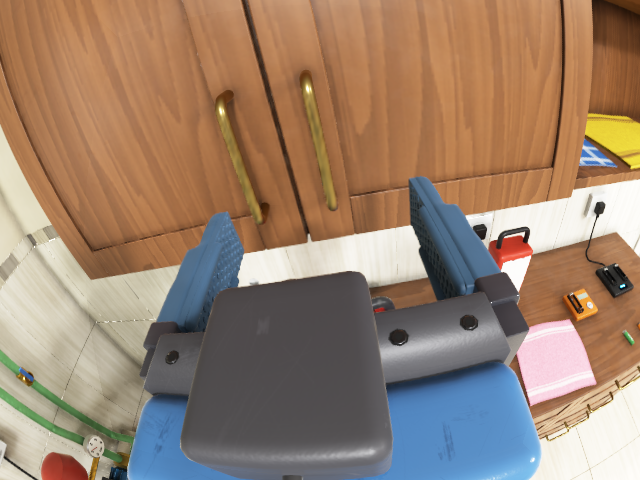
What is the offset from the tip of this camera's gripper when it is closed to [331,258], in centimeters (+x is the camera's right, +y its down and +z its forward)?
(3.0, 6.1, 62.3)

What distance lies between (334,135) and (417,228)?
0.154 metres

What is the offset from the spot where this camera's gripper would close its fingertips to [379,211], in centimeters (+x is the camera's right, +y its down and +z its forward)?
(6.3, -1.8, 15.7)

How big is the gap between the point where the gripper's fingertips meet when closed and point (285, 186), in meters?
0.146

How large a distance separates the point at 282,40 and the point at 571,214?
959 mm

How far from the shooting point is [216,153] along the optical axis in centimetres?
27.3

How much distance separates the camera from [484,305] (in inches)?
2.63

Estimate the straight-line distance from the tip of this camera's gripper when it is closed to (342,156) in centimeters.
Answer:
14.2

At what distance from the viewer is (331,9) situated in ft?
0.641

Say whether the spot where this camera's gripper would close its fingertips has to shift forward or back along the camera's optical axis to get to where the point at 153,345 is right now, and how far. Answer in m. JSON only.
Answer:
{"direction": "back", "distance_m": 0.070}

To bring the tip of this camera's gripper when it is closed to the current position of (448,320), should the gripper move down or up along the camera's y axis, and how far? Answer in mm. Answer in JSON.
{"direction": "down", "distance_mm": 32}

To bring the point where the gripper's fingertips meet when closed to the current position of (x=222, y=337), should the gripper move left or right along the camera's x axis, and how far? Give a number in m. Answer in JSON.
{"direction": "left", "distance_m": 0.017}

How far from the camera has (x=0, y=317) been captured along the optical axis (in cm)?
53.5

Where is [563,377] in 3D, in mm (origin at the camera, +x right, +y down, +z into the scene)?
(561, 317, 478)

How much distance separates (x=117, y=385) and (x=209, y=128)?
4.326 feet

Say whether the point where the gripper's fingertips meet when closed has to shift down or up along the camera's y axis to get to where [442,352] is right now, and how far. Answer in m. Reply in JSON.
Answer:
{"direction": "down", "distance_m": 0.038}

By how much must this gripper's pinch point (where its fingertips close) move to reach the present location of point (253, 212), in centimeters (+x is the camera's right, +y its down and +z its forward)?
(-6.1, -1.2, 10.9)

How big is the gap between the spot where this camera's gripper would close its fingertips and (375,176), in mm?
156

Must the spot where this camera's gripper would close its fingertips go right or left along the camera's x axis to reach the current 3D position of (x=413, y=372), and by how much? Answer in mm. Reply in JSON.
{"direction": "right", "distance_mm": 20}

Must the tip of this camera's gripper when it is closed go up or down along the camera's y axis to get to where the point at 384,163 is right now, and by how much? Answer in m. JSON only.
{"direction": "up", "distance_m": 0.063}
